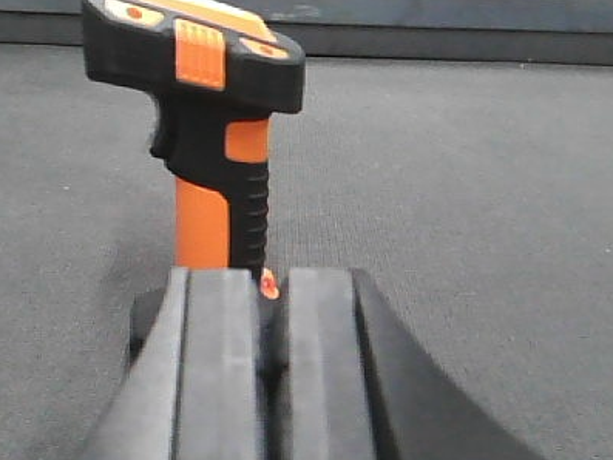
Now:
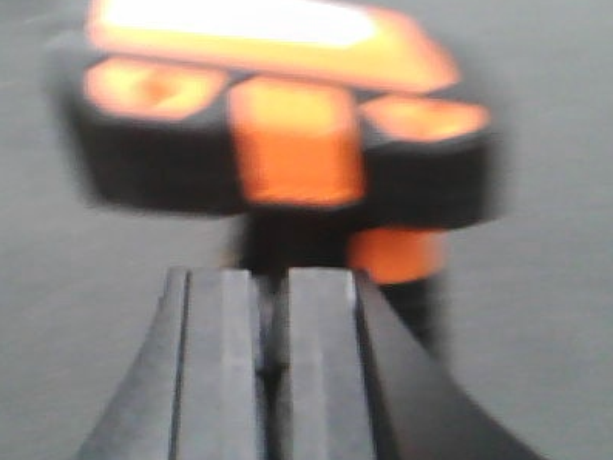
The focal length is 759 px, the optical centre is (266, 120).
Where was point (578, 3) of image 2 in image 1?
[407, 108]
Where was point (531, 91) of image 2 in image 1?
[364, 154]
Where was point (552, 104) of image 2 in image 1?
[377, 162]
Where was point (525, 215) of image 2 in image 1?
[347, 218]
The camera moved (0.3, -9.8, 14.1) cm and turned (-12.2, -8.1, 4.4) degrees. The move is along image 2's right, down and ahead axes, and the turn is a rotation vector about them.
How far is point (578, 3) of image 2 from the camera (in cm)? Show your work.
Same point in image 1: (407, 108)
Lens distortion: small
Without the rotation = (407, 108) rotated by (12.2, 8.1, -4.4) degrees = (520, -76)
Disparity in y = -76 − 3 = -79 px
Pixels from centre = -76 − 120 = -196 px
Depth = (focal length × move down − pixels from centre × move ahead) / disparity = (759 × (-9.8) − (-196) × 14.1) / (-79) = (-7438.2 − (-2763.6)) / (-79) = -4674.6 / (-79) = 59.2 cm
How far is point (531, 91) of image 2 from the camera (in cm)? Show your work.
Same point in image 1: (364, 154)
Lens distortion: small
Without the rotation = (364, 154) rotated by (12.2, 8.1, -4.4) degrees = (475, -23)
Disparity in y = -23 − 91 = -114 px
Pixels from centre = -23 − 120 = -143 px
Depth = (focal length × move down − pixels from centre × move ahead) / disparity = (759 × (-9.8) − (-143) × 14.1) / (-114) = (-7438.2 − (-2016.3)) / (-114) = -5421.9 / (-114) = 47.6 cm
